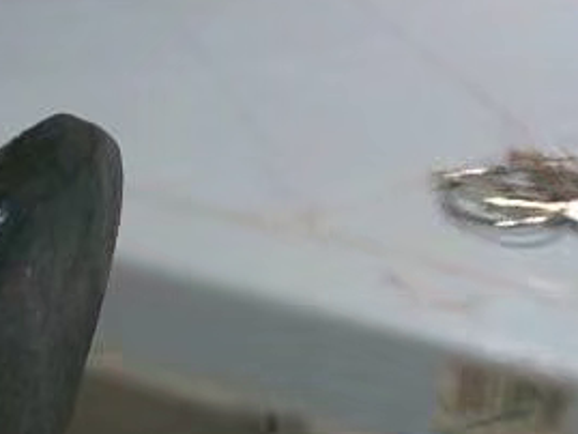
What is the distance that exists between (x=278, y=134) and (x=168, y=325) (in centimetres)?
10.2

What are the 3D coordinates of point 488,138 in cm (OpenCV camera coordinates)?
(7.4, -2.9, 31.9)

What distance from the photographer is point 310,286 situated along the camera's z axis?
0.744 feet

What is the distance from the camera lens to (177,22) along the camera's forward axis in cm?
42.1

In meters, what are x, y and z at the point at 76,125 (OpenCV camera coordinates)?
(-0.024, -0.010, 0.098)

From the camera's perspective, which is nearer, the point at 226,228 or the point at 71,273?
the point at 71,273

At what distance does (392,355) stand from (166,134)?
13.1 centimetres

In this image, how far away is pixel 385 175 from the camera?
0.288 meters

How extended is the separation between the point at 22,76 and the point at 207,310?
16.5 centimetres

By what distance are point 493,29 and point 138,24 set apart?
0.588ft

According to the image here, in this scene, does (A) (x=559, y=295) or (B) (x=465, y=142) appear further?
(B) (x=465, y=142)

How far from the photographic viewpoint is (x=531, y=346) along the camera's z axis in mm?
210

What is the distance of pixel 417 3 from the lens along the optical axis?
0.473 m

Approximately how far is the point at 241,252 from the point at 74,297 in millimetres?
154

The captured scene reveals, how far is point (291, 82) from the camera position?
35.7 cm

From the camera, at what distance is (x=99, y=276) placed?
0.099m

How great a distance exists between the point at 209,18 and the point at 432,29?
0.113 metres

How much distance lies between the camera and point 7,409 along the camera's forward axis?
71 millimetres

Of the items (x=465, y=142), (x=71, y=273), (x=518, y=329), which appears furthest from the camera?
(x=465, y=142)

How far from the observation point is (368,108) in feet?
1.111

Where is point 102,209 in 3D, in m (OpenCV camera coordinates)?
(-0.020, -0.001, 0.097)

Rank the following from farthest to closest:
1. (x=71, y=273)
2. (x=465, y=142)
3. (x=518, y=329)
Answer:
(x=465, y=142)
(x=518, y=329)
(x=71, y=273)
